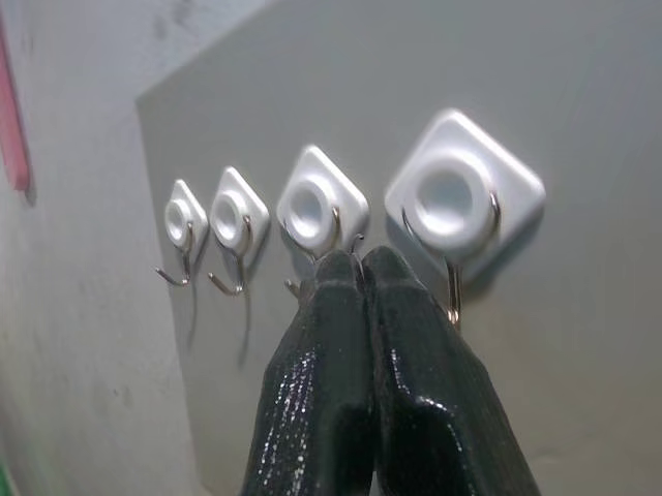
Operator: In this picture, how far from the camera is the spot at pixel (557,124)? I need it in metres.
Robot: ~0.101 m
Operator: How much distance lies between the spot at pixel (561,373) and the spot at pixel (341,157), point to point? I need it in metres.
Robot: ~0.097 m
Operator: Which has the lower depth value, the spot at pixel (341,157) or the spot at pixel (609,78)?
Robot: the spot at pixel (609,78)
